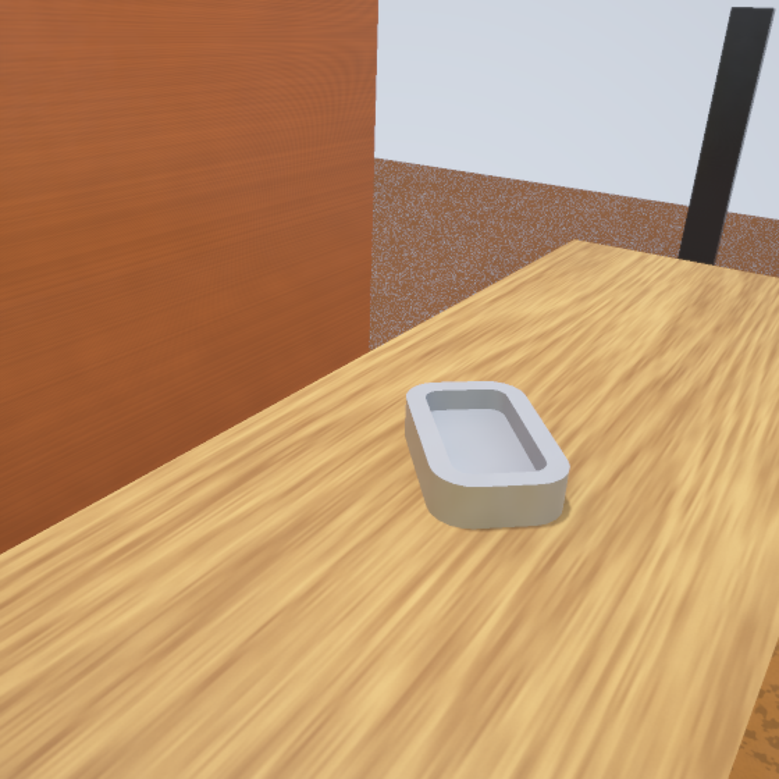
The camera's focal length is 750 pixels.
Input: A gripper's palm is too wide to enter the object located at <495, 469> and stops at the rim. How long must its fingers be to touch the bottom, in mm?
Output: around 10mm
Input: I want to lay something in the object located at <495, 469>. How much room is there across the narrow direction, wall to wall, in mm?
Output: around 35mm
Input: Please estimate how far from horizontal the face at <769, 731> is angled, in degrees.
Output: around 90°
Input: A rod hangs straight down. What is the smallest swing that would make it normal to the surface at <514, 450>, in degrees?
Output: around 1°
